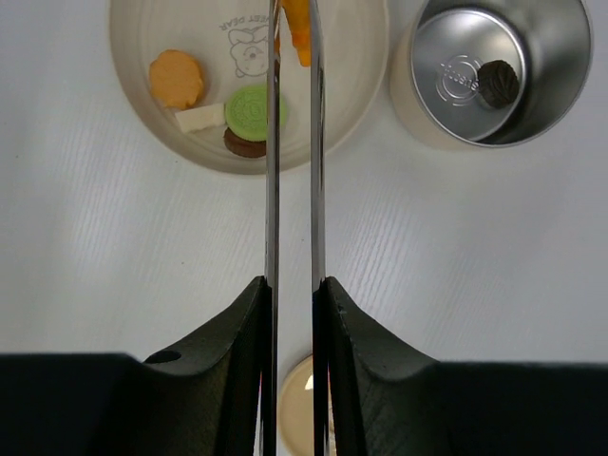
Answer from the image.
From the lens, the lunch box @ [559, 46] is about 25.0 cm away.
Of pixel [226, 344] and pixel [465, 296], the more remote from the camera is pixel [465, 296].
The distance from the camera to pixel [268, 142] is 28.0 cm.
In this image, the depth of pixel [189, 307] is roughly 31.4 cm.
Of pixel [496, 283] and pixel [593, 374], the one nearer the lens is pixel [593, 374].
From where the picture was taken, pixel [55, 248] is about 30.3 cm away.
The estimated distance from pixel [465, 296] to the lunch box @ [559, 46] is 19.8 cm.
